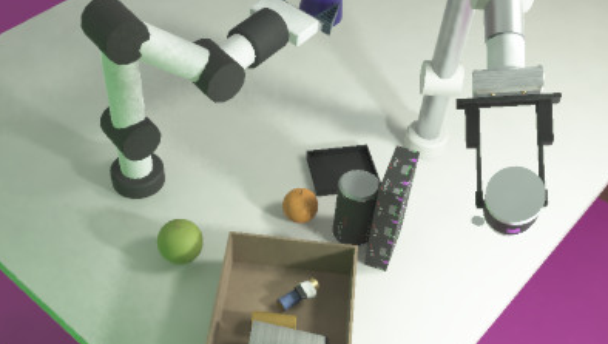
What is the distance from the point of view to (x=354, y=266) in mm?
1104

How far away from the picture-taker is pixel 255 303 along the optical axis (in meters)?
1.133

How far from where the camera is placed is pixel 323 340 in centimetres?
102.5

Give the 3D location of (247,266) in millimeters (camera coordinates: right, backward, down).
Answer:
(-91, -1182, 153)

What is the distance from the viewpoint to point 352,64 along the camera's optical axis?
61.58 inches

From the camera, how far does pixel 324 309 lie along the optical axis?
1.132 m

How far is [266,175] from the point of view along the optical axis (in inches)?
52.32

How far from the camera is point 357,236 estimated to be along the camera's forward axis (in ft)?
3.944

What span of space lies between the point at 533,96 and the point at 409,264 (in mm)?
436

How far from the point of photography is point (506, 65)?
2.801 feet

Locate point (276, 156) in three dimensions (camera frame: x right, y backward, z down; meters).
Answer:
(-0.050, -1.363, -0.027)

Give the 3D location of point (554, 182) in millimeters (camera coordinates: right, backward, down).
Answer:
(451, -1354, 21)

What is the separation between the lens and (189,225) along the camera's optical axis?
1.153 m
